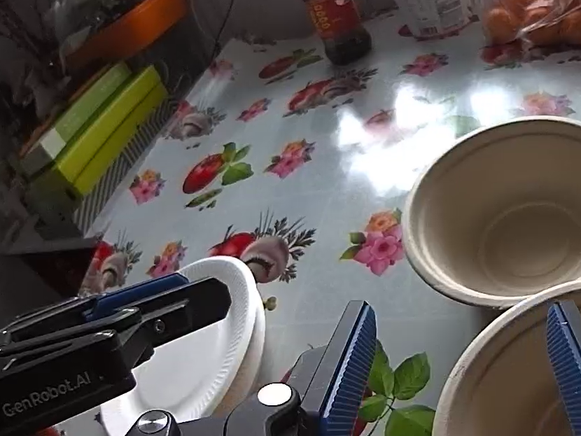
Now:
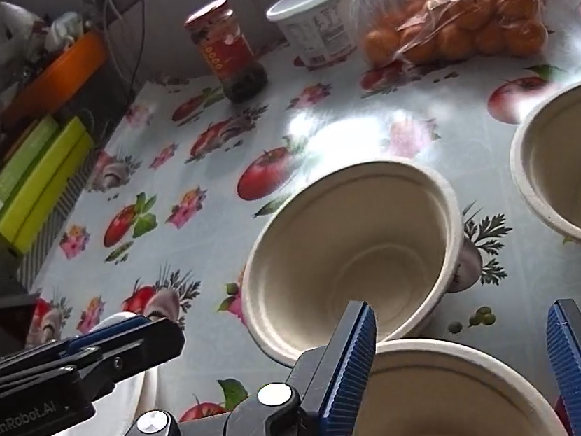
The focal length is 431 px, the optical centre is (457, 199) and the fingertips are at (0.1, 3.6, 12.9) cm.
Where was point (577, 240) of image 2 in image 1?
out of view
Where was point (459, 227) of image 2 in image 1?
out of view
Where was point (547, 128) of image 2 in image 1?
out of view
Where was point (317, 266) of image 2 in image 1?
[468, 216]
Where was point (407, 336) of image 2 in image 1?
out of view
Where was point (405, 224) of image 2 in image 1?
[564, 184]
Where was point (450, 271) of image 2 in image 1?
out of view
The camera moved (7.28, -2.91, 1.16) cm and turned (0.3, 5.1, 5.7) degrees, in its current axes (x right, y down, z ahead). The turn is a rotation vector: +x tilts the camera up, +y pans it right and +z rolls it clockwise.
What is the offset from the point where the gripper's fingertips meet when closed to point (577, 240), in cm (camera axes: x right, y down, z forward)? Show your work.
Match in image 1: out of view, so can't triangulate
Depth by eye ≈ 18.3 cm
Right of the camera ≈ 5.3 cm
Down from the camera ≈ 1.8 cm
Offset = (right, down, depth) − fingertips = (5.3, 1.8, 18.3) − (0.1, 3.6, 12.9) = (5.2, -1.8, 5.4) cm
Would the fingertips close on that exact spot? no
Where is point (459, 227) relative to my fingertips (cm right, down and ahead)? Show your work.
Match in image 1: out of view, so can't triangulate
Depth by eye ≈ 20.2 cm
Right of the camera = (x − centre x) × depth / focal length = (459 − 457) × 20.2 / 431 = 0.1 cm
Down from the camera = (y − centre y) × depth / focal length = (227 − 199) × 20.2 / 431 = 1.3 cm
Offset = (right, down, depth) − fingertips = (0.1, 1.3, 20.2) − (0.1, 3.6, 12.9) = (0.0, -2.3, 7.3) cm
Would the fingertips close on that exact spot? no
